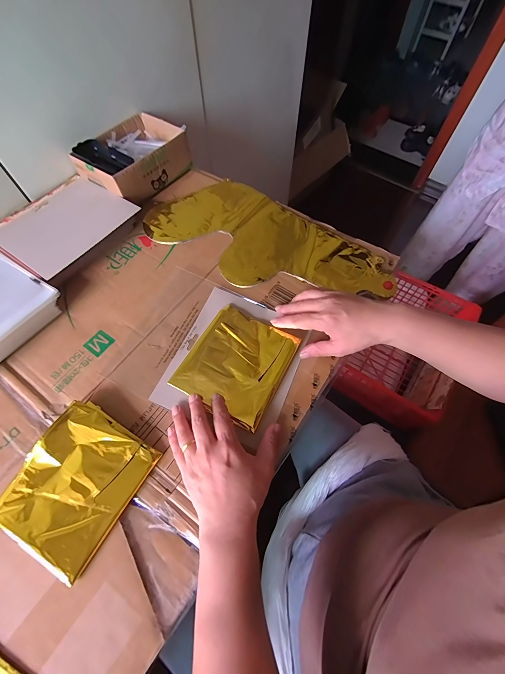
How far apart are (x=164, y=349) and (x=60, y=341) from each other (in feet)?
0.536

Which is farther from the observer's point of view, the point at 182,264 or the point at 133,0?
the point at 133,0

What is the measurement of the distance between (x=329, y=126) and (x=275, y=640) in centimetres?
214.2

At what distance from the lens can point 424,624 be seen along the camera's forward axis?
190mm

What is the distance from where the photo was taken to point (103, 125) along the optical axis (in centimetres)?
68.1

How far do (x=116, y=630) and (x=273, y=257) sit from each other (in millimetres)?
501

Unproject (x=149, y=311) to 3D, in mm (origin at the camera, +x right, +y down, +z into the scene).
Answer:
(-159, -39, 436)

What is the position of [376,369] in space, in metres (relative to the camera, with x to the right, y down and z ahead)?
(0.362, 0.094, 0.829)

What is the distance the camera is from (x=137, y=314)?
436 millimetres

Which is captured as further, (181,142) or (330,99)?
(330,99)

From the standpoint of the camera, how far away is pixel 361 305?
14.18 inches

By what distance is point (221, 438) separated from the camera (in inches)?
12.17

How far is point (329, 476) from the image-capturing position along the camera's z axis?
1.616 ft

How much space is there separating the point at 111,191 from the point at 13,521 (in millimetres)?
514

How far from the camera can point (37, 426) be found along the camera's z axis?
14.25 inches

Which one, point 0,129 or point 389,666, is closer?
point 389,666

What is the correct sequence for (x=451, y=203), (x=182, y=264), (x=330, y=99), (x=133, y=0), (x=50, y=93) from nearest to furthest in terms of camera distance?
(x=182, y=264) < (x=133, y=0) < (x=50, y=93) < (x=451, y=203) < (x=330, y=99)

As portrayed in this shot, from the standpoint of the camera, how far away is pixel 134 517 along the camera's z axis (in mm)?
318

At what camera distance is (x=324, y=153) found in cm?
169.2

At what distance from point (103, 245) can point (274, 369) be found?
0.382 m

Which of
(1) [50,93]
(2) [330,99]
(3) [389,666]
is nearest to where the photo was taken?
(3) [389,666]

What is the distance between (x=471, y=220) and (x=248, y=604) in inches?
40.59

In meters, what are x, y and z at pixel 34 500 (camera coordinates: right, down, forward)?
(-0.241, 0.180, 0.313)
